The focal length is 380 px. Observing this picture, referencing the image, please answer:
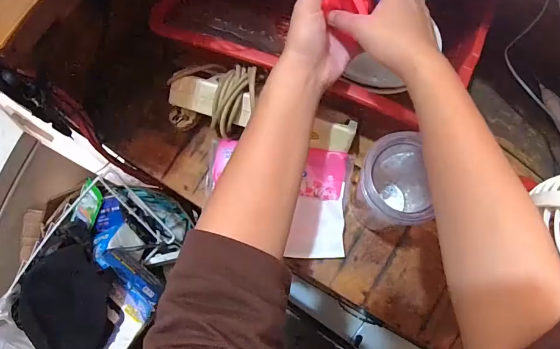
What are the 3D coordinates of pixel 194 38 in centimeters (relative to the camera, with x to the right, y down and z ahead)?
(-10.2, -16.1, 41.2)

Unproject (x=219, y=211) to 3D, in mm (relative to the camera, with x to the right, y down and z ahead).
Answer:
(-47, 28, 286)

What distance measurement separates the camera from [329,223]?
0.426 m

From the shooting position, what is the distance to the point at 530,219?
183 millimetres

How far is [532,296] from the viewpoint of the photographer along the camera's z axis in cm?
15.9

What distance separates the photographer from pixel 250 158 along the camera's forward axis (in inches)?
11.70

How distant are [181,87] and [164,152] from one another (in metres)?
0.098

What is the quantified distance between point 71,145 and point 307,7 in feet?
2.312

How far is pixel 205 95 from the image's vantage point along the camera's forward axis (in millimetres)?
428

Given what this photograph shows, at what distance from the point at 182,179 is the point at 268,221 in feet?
0.734

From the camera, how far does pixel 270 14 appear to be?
0.417 m

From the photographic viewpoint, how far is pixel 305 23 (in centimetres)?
30.3

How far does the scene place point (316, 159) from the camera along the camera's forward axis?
1.390ft

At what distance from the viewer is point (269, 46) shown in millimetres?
406

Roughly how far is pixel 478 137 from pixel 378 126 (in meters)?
0.257

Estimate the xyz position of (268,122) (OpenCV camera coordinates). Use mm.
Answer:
(-10, -42, 302)
